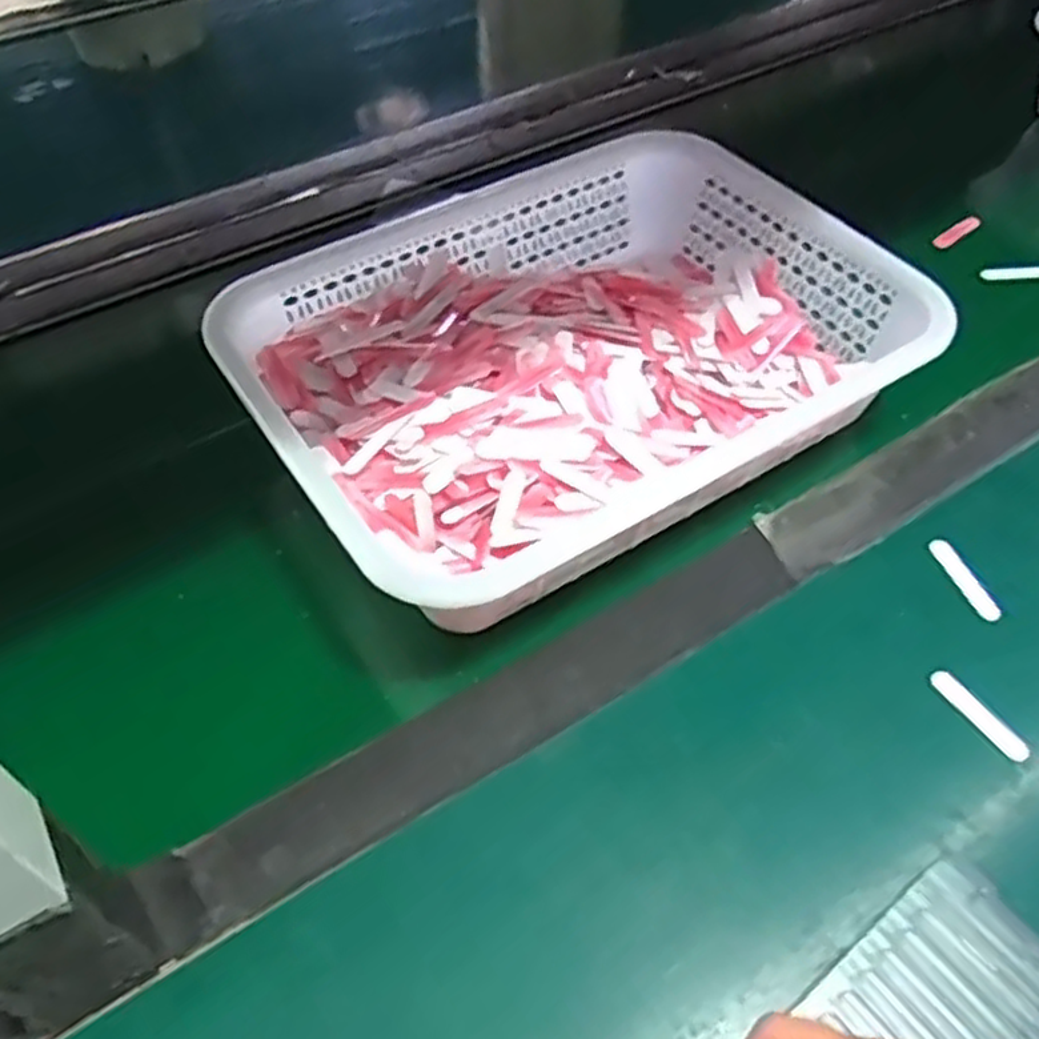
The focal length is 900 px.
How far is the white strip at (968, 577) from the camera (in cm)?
47.5
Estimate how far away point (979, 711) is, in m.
0.423
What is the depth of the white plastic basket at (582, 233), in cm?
52.8
